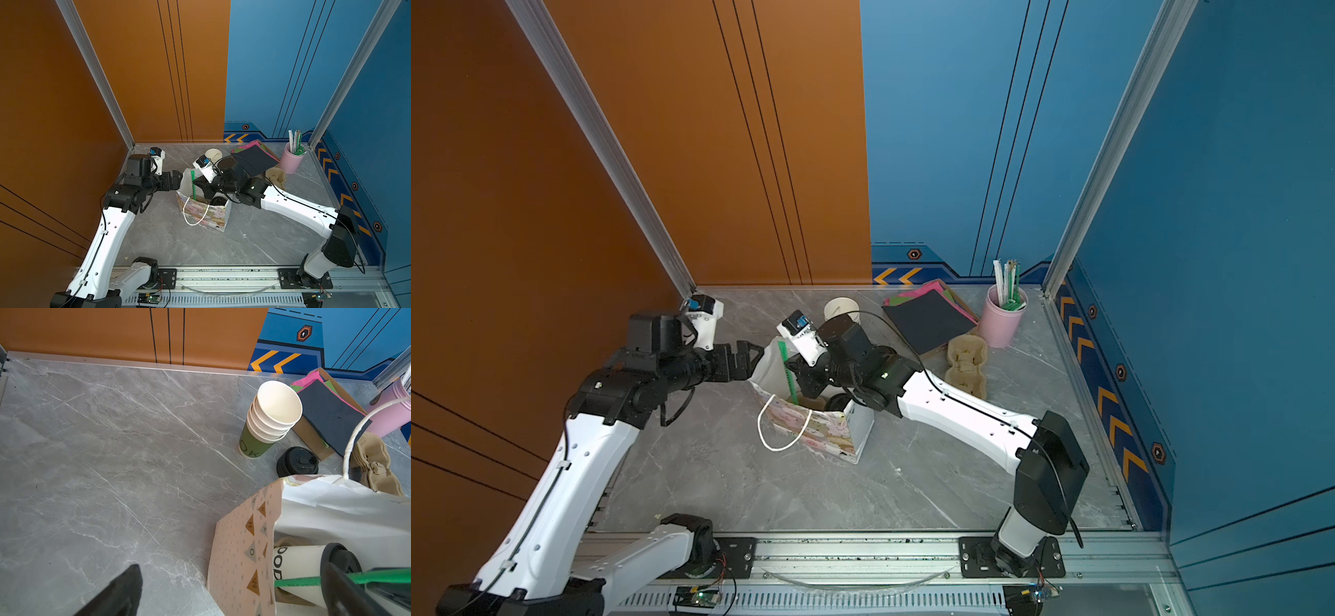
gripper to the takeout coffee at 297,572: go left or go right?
I'd say right.
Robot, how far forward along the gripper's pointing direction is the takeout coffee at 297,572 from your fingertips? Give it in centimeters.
About 12.0 cm, forward only.
